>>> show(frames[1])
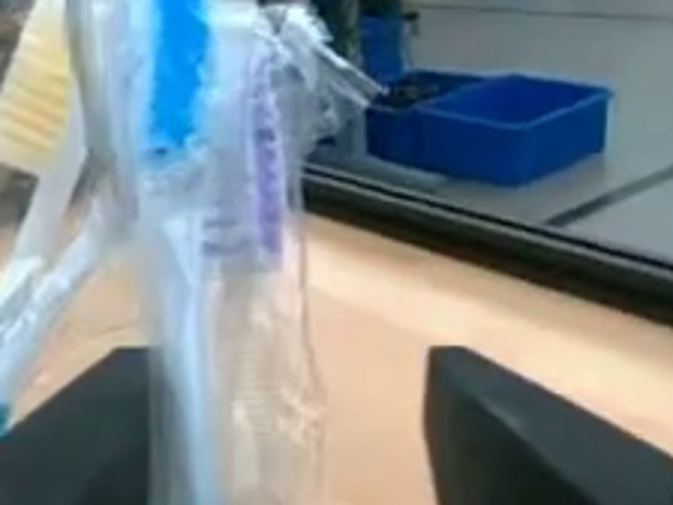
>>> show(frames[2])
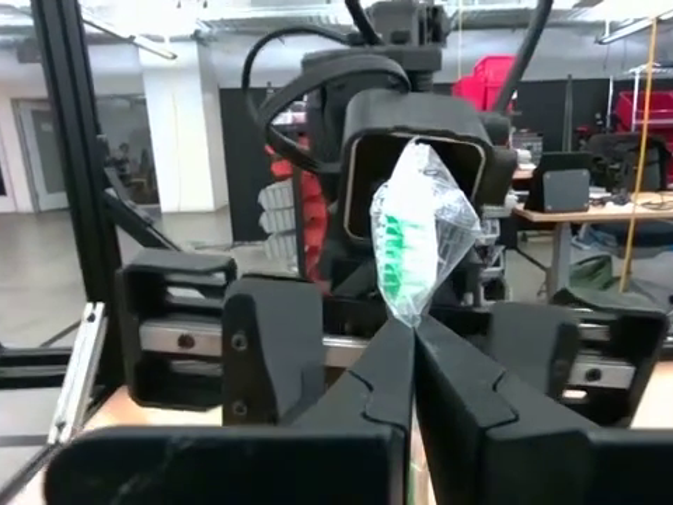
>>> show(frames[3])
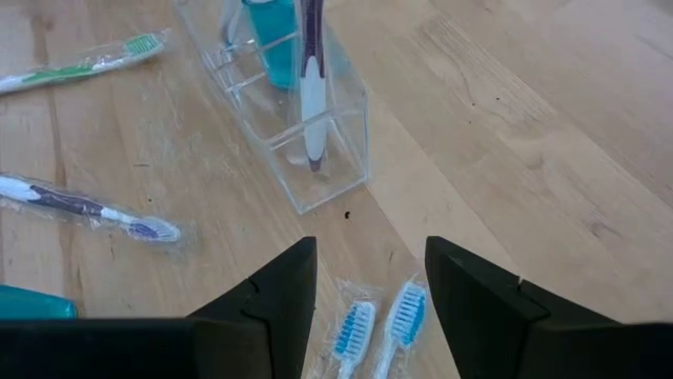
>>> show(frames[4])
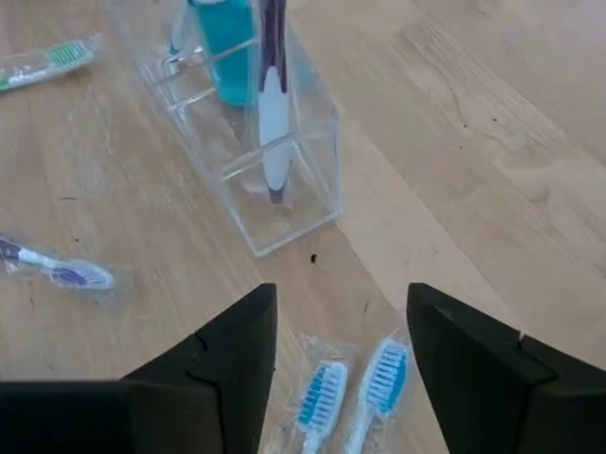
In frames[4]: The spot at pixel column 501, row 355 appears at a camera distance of 66 mm.
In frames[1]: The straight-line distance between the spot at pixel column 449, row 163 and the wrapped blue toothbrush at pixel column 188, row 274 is 3027 mm.
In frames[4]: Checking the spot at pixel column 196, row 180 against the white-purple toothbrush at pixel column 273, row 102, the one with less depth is the white-purple toothbrush at pixel column 273, row 102.
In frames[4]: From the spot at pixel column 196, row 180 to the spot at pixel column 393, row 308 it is 136 mm.
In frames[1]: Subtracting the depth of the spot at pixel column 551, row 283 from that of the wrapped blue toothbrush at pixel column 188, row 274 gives -322 mm.
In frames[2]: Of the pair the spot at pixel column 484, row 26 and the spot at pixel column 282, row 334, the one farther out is the spot at pixel column 484, row 26.
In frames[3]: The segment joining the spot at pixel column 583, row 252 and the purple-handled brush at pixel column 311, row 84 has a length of 179 mm.
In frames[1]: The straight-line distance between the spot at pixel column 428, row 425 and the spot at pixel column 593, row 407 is 247 mm.
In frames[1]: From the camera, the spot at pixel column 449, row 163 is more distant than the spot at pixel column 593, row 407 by 2755 mm.
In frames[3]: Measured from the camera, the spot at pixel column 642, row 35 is 252 mm away.
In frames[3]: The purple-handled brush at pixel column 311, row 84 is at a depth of 185 mm.
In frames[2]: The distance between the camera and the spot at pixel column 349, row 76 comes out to 198 mm.
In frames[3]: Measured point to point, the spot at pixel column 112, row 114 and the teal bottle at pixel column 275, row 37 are 160 mm apart.
